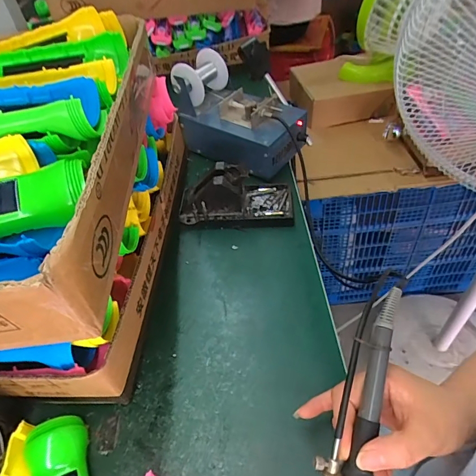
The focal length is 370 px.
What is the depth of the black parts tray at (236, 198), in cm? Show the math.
Endpoints: (182, 195), (291, 195)
True size ≈ 15.2 cm
Apparent size = 291 - 182 = 109 px
Depth = focal length × true size / apparent size = 370 × 15.2 / 109 = 51.6 cm
